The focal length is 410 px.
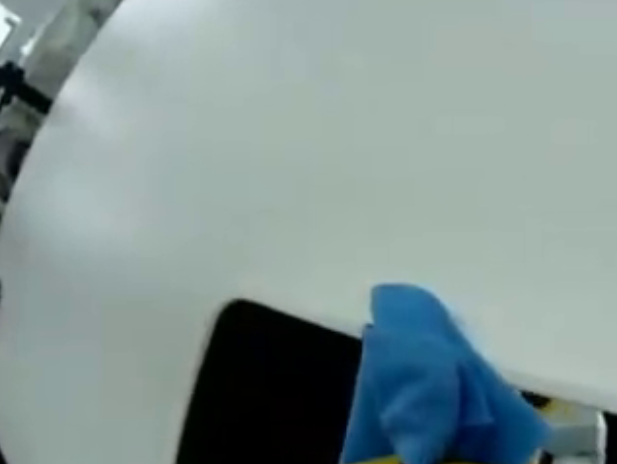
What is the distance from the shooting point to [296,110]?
0.22 meters

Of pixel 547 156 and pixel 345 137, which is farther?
pixel 345 137

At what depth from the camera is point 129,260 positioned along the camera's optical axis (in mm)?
252

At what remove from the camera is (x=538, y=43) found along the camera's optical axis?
0.521 feet

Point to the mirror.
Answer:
(265, 404)

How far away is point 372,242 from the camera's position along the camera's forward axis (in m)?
0.16

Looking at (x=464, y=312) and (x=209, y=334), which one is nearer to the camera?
(x=464, y=312)

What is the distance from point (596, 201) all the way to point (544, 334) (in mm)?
54

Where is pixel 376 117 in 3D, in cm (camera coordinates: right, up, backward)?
(3.0, 5.4, -18.7)

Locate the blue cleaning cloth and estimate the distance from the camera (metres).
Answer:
(425,385), 0.098 metres

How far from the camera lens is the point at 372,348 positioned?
112mm

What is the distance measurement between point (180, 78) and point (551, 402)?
0.33m

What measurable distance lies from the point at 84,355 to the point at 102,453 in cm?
6.9

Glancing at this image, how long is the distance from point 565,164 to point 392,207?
7.2cm

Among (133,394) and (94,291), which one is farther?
(94,291)

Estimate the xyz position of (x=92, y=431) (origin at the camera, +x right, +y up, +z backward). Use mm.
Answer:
(-152, -123, -223)

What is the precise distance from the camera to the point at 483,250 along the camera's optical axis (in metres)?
0.14

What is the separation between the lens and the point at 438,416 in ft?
0.30

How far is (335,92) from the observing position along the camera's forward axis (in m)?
0.21
